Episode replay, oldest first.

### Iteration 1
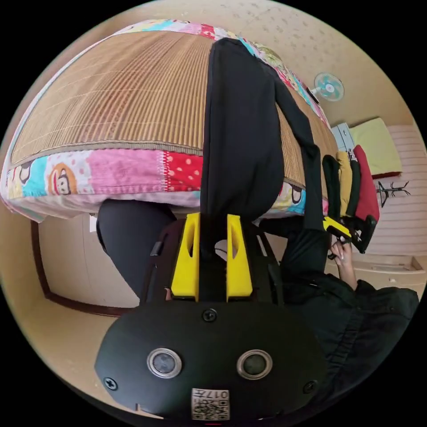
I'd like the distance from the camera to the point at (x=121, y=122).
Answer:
0.151 meters

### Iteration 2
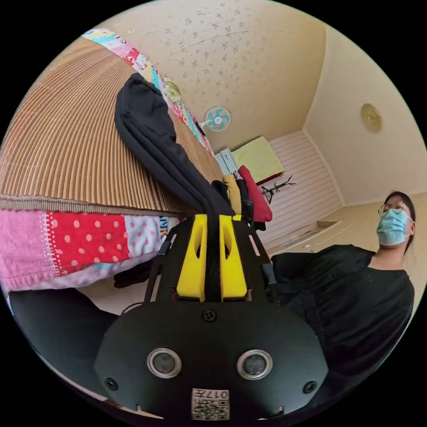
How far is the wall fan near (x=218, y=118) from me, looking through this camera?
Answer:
1.451 meters
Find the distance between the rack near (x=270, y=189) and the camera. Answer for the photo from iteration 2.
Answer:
2.684 meters
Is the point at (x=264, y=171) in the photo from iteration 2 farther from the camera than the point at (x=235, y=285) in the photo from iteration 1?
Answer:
yep
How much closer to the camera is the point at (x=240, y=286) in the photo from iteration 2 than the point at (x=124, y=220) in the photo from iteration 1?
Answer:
0.121 meters
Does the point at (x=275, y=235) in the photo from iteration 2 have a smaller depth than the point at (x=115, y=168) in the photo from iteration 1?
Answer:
nope
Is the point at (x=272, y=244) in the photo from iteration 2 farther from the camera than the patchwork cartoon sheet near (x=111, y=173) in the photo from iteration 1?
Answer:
yep
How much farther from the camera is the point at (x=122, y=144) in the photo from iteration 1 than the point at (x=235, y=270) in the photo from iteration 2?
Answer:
0.090 meters
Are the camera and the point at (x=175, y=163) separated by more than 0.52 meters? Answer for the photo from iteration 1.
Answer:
nope
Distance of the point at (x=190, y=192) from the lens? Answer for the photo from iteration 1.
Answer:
0.243 meters
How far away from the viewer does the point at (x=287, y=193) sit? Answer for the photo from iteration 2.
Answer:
2.699 meters
